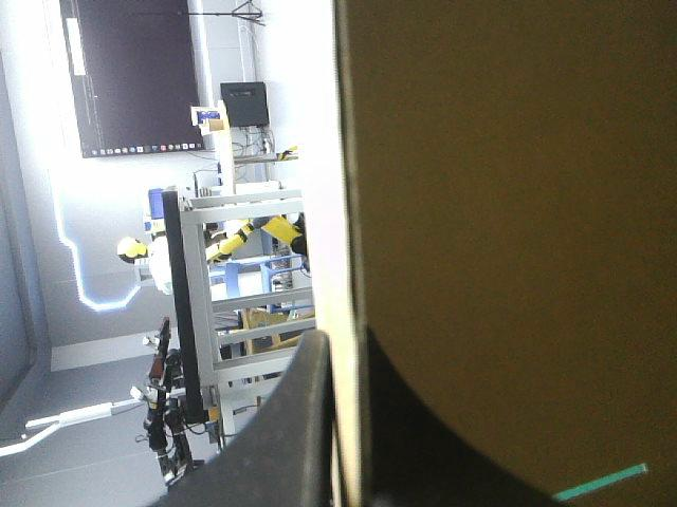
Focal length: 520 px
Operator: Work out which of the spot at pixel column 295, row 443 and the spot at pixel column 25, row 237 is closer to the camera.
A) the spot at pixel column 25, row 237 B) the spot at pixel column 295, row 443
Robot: B) the spot at pixel column 295, row 443
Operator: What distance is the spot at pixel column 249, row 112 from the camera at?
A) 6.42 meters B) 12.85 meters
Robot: A) 6.42 meters
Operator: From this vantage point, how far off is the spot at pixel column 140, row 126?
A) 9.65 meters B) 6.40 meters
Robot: B) 6.40 meters
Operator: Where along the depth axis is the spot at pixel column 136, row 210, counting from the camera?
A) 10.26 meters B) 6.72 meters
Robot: B) 6.72 meters
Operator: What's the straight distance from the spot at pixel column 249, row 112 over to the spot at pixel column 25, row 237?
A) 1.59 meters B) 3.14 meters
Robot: B) 3.14 meters
